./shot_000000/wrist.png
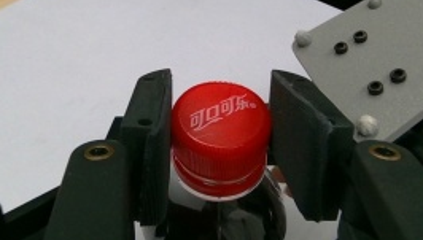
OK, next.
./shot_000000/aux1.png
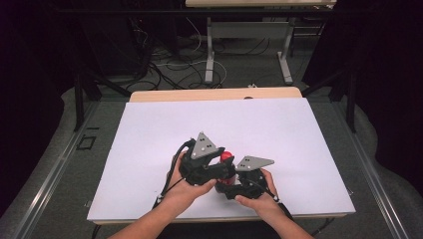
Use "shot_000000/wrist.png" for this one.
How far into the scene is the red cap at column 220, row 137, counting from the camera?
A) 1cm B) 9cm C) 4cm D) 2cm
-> B
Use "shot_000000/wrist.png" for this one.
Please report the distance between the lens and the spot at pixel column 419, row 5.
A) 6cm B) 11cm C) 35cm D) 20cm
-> B
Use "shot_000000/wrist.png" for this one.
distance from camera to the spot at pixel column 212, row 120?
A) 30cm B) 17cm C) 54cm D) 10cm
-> D
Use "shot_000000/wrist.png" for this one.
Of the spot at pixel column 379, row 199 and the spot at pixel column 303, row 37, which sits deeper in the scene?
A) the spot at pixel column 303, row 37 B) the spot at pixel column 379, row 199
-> A
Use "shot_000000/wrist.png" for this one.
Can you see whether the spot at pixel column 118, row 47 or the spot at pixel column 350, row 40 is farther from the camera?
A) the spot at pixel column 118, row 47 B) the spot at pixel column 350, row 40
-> A
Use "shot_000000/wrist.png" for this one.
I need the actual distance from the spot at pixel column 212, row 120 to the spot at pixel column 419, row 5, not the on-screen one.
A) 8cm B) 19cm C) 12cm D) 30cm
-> A
